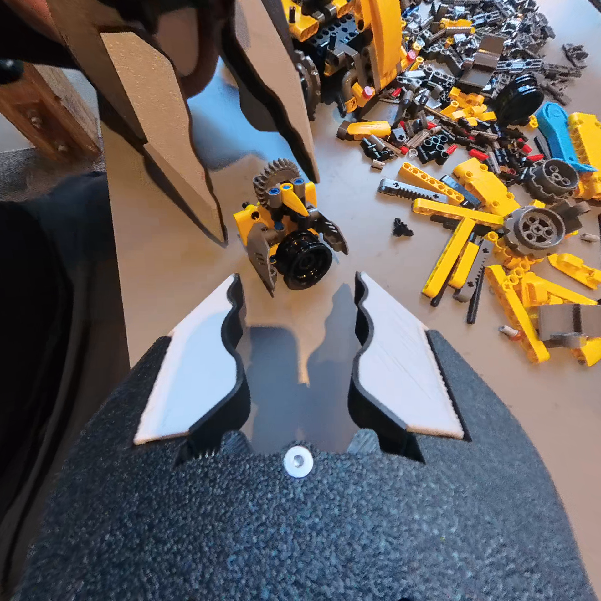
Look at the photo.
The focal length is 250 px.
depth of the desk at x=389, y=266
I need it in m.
0.185 m.
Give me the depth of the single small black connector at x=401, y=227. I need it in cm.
18.6 cm.
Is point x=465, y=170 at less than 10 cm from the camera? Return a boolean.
False
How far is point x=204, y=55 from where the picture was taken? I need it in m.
0.156 m.
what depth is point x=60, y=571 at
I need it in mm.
41 mm.
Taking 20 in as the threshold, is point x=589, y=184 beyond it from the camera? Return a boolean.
False
